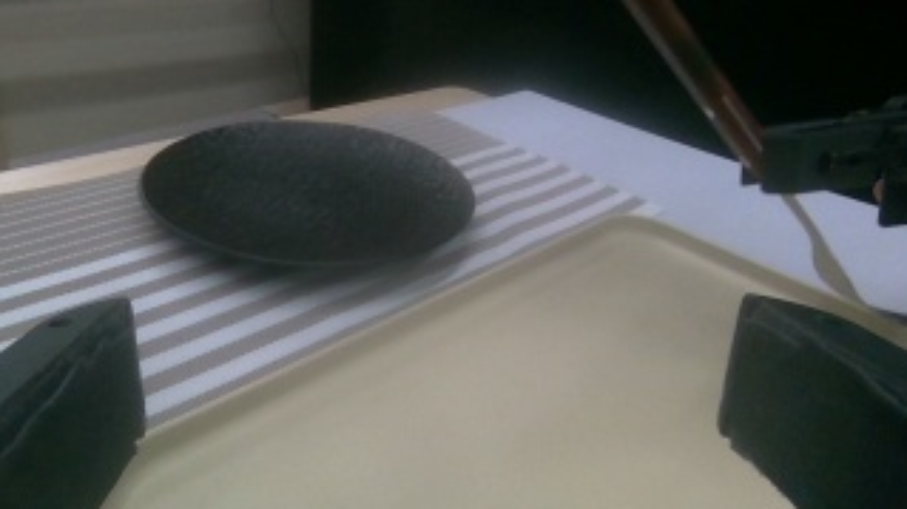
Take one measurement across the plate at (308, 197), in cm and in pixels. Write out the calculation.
True size ≈ 20.2 cm
Edges: (140, 186), (472, 201)
Size in the image = √((472 − 140)² + (201 − 186)²) = 332 px
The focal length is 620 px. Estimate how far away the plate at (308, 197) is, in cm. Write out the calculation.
Depth = focal length × true size / size in the image = 620 × 20.2 / 332 = 37.7 cm
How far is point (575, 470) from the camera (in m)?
0.24
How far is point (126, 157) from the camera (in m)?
0.49
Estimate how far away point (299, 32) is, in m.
1.73
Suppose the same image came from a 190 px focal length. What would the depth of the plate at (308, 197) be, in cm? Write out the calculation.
Depth = focal length × true size / size in the image = 190 × 20.2 / 332 = 11.6 cm
